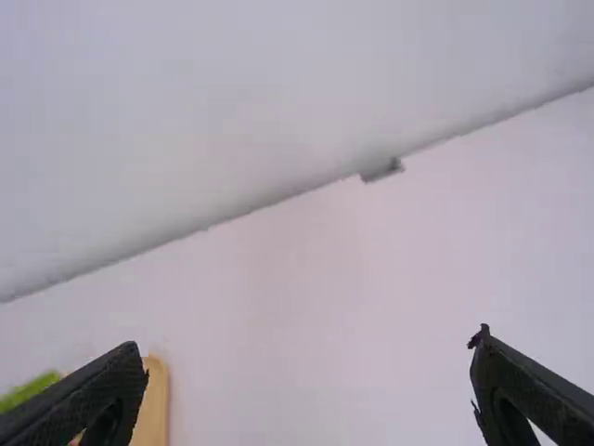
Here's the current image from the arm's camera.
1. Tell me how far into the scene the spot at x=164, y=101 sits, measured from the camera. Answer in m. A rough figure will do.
0.43
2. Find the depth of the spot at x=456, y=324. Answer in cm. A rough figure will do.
37
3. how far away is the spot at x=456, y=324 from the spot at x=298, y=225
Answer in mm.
251
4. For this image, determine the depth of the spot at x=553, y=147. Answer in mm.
523
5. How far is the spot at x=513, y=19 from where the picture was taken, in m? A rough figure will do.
0.49
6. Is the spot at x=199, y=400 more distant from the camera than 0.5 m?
No
